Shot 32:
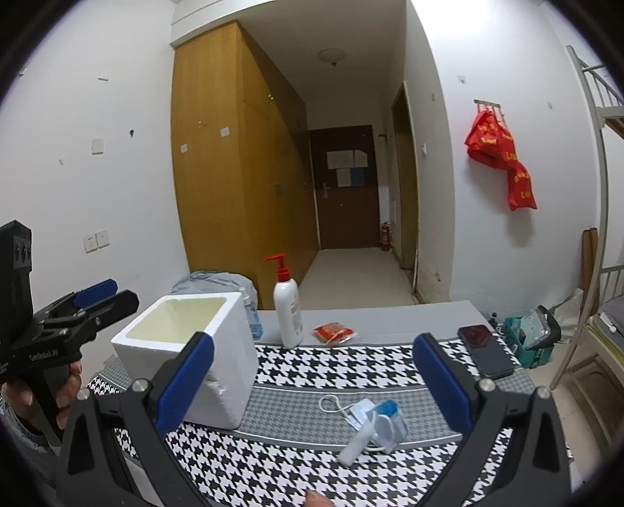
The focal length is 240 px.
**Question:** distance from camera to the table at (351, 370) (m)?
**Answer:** 0.41 meters

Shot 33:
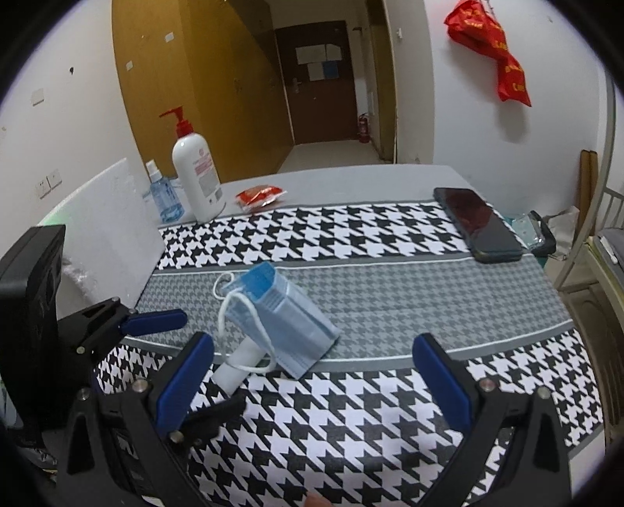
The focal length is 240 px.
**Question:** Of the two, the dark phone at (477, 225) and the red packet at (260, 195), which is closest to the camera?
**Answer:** the dark phone

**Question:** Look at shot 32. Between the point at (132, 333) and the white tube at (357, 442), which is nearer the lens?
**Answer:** the white tube at (357, 442)

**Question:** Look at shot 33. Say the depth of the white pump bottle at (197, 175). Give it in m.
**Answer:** 0.32 meters

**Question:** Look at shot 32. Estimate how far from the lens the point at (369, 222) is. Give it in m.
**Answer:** 3.85 meters

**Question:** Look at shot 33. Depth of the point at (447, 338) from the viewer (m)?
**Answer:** 0.17 meters

